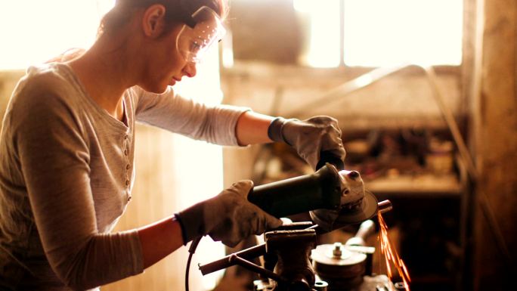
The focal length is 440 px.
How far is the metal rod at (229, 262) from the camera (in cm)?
91.9
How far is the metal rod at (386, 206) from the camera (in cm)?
105.1
